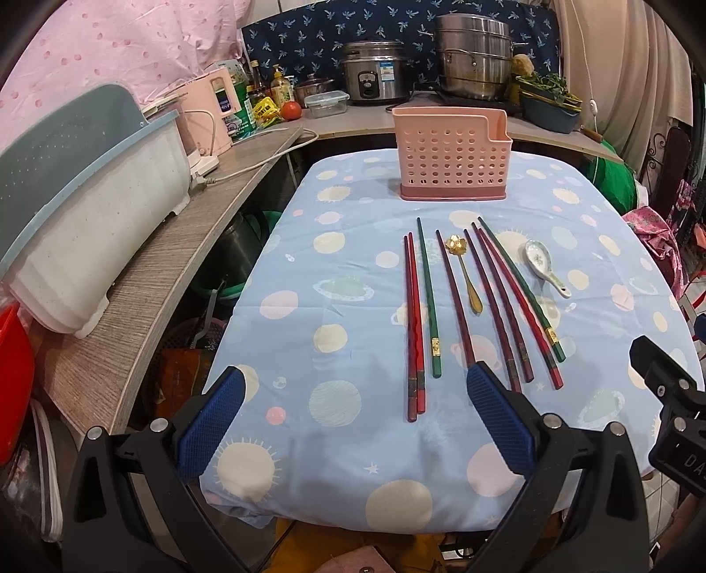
Length of the straight line joining the tablecloth at 309,318 and pixel 166,233? No need to be exact. Write numbers in words.
=> twenty-nine centimetres
what depth is the tablecloth at 309,318 at
No need to be exact. Write numbers in words.
=> thirty centimetres
Order pixel 424,364 and pixel 181,109 by distance to the camera: which is closest?
=> pixel 424,364
Please identify which of pixel 234,271 and pixel 166,233 is nearest the camera.
=> pixel 166,233
